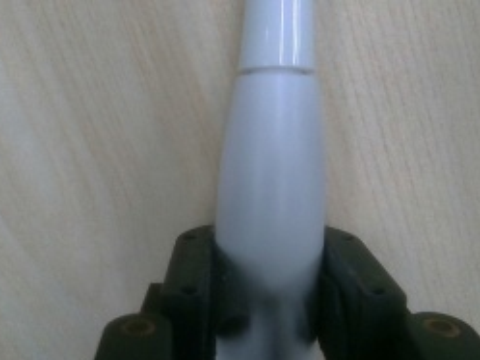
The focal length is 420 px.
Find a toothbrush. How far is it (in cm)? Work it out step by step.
Pixel: (268, 222)
Opposite edges: (216, 230), (322, 232)
Span in the image = sqrt((322 - 216)^2 + (232 - 230)^2) = 106 px
Real span: about 2.2 cm
Depth = focal length * real span / span in the image = 420 * 2.2 / 106 = 8.7 cm
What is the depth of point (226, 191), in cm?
8.4
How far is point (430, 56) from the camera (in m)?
0.098
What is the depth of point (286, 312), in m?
0.085
